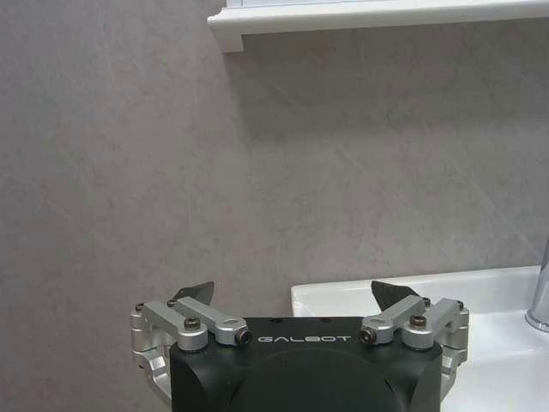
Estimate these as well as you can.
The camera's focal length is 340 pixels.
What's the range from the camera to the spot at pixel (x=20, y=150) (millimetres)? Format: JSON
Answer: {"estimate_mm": 498}
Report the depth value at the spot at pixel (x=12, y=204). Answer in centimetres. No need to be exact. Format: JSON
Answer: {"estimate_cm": 52}
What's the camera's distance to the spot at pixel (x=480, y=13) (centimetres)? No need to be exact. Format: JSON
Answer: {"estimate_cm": 37}
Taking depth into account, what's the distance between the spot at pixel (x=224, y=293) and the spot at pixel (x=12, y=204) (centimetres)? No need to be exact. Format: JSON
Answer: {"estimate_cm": 36}
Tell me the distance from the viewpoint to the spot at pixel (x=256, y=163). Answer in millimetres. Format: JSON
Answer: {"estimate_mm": 516}
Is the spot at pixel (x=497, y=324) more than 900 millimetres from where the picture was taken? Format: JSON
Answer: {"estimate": false}
